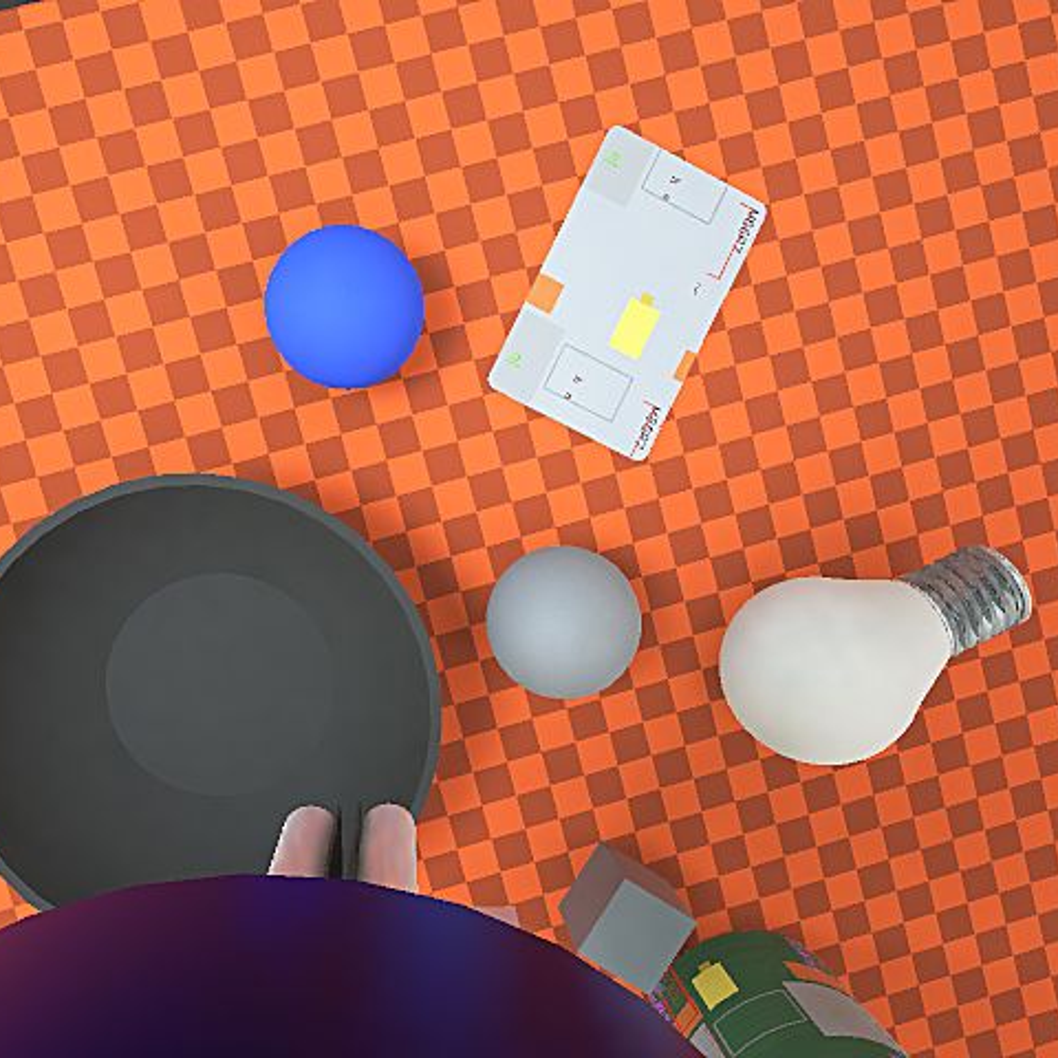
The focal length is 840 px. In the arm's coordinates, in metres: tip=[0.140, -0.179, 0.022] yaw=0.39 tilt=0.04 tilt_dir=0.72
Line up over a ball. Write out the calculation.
Ball: at (563, 622)
Spot straight below the gripper: (359, 687)
Gap right in the picture ≈ 0.053 m
Gap up in the picture ≈ 0.024 m
Picture right, in the arm's axes = (cos(yaw), sin(yaw)) = (cos(0.39), sin(0.39)) = (0.925, 0.380)
Picture up, in the arm's axes = (-sin(yaw), cos(yaw)) = (-0.380, 0.925)
Move = gap right × picture right + gap up × picture up = 0.053 × (0.925, 0.380) + 0.024 × (-0.380, 0.925) = (0.040, 0.042) m
Goal = tip + move = (0.140, -0.179) + (0.040, 0.042) = (0.180, -0.137) m
Distance to move = √(0.040² + 0.042²) = 0.058 m
Lined up already (within 0.02 m)? 0.058 ≥ 0.02, so no
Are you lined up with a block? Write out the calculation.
Block: at (624, 918)
Spot straight below the gripper: (359, 687)
Gap right in the picture ≈ 0.075 m
Gap up in the picture ≈ -0.065 m
Picture right, in the arm's axes = (cos(yaw), sin(yaw)) = (cos(0.39), sin(0.39)) = (0.925, 0.380)
Picture up, in the arm's axes = (-sin(yaw), cos(yaw)) = (-0.380, 0.925)
Move = gap right × picture right + gap up × picture up = 0.075 × (0.925, 0.380) + (-0.065) × (-0.380, 0.925) = (0.094, -0.032) m
Goal = tip + move = (0.140, -0.179) + (0.094, -0.032) = (0.234, -0.211) m
Distance to move = √(0.094² + (-0.032)²) = 0.099 m
Lined up (within 0.02 m)? 0.099 ≥ 0.02, so no
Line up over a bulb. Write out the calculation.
Bulb: at (860, 651)
Spot straight below the gripper: (359, 687)
Gap right in the picture ≈ 0.128 m
Gap up in the picture ≈ 0.016 m
Picture right, in the arm's axes = (cos(yaw), sin(yaw)) = (cos(0.39), sin(0.39)) = (0.925, 0.380)
Picture up, in the arm's axes = (-sin(yaw), cos(yaw)) = (-0.380, 0.925)
Move = gap right × picture right + gap up × picture up = 0.128 × (0.925, 0.380) + 0.016 × (-0.380, 0.925) = (0.112, 0.063) m
Goal = tip + move = (0.140, -0.179) + (0.112, 0.063) = (0.252, -0.116) m
Distance to move = √(0.112² + 0.063²) = 0.129 m
Lined up already (within 0.02 m)? 0.129 ≥ 0.02, so no
